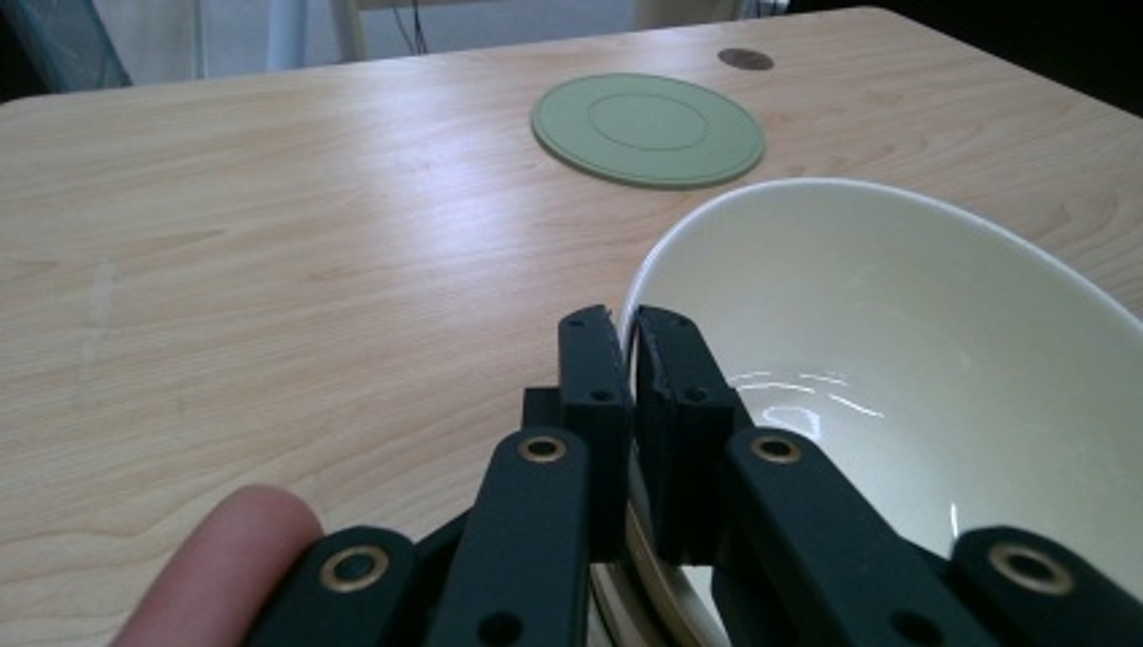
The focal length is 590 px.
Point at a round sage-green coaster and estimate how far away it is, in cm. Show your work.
Position in the image: (648, 130)
Opposite edges: (532, 116), (764, 145)
Span in pixels = √((764 - 532)² + (145 - 116)²) = 234 px
Actual span ≈ 15.7 cm
Depth = focal length · actual span / span in pixels = 590 · 15.7 / 234 = 39.6 cm
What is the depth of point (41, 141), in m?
0.344
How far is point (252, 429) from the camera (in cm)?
21.7
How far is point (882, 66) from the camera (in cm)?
51.6
